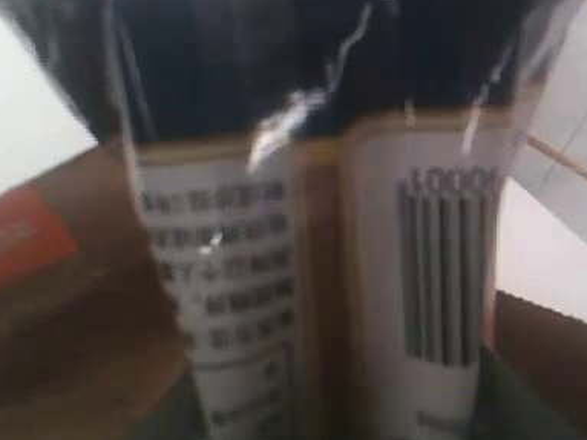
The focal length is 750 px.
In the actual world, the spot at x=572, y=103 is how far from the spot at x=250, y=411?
609 millimeters
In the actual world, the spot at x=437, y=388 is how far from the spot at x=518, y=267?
460 millimeters
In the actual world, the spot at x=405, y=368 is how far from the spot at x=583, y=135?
603 millimeters
